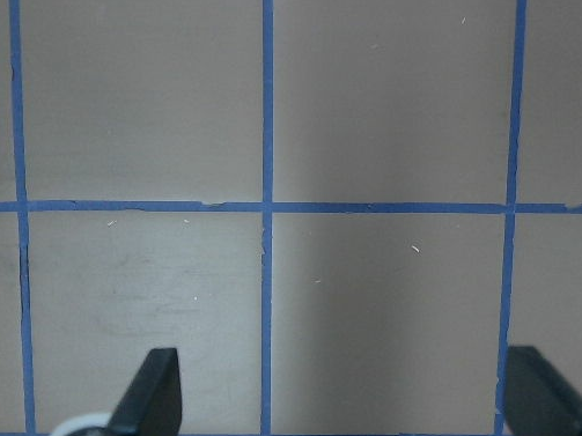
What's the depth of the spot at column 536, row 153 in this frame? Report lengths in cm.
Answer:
53.3
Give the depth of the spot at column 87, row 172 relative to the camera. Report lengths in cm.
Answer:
53.8
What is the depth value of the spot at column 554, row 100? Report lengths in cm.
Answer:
52.9
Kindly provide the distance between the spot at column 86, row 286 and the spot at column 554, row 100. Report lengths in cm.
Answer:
50.1
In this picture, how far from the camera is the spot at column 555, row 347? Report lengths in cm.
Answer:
54.8
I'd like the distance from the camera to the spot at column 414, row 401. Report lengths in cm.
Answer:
55.3
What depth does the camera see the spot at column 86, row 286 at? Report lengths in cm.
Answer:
54.6
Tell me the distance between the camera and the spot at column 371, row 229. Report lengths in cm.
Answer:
54.0
